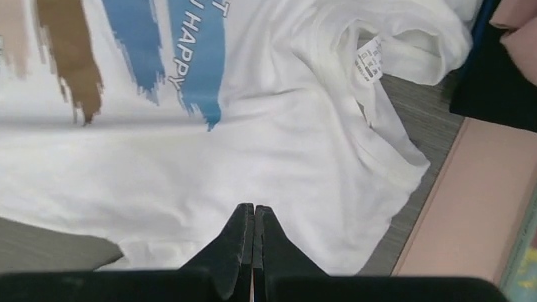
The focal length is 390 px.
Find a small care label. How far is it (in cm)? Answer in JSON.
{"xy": [368, 59], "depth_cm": 26.7}
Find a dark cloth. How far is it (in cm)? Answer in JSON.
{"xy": [493, 93], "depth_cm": 25.6}
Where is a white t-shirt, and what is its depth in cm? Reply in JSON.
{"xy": [159, 76], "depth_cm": 28.8}
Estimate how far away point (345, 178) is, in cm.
29.6
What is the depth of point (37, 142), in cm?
30.4
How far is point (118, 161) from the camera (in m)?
0.306
